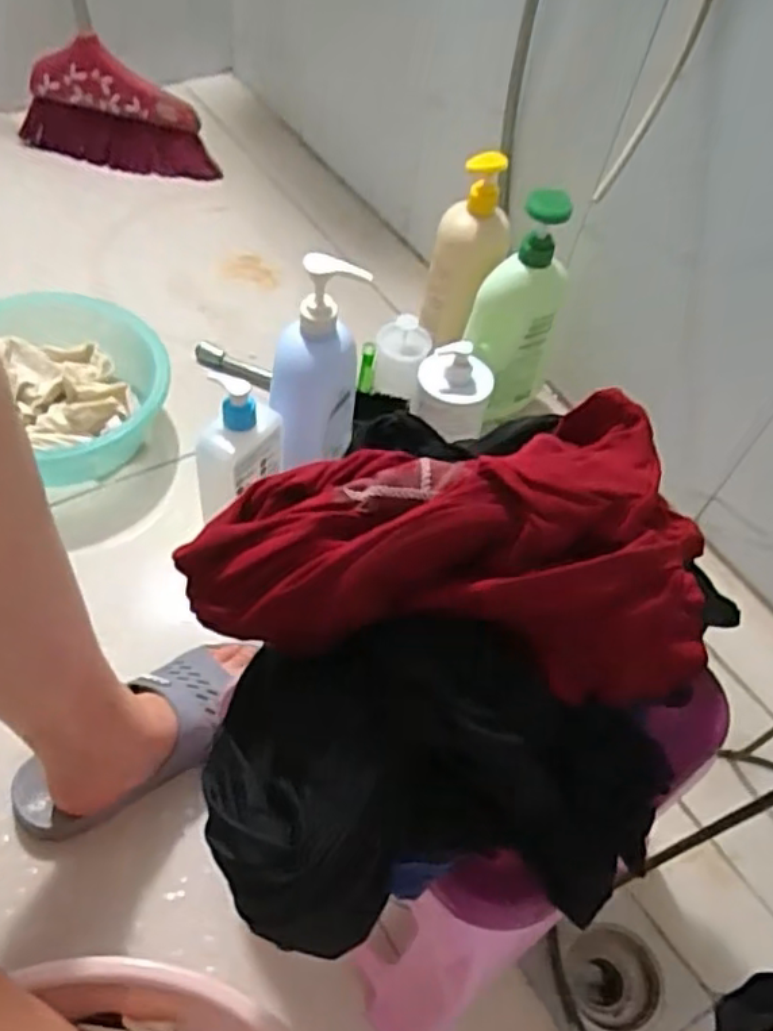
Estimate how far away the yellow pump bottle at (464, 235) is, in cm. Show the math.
Edges: (490, 149), (446, 344)
Physical size across the view ≈ 22.3 cm
Size in the image = √((490 − 446)² + (344 − 149)²) = 200 px
Focal length ≈ 780 px
Distance = focal length × physical size ÷ size in the image = 780 × 22.3 ÷ 200 = 87.0 cm
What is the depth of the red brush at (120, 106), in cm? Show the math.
Edges: (24, 117), (221, 175)
Physical size across the view ≈ 31.2 cm
Size in the image = √((221 − 24)² + (175 − 117)²) = 205 px
Distance = focal length × physical size ÷ size in the image = 780 × 31.2 ÷ 205 = 118.7 cm
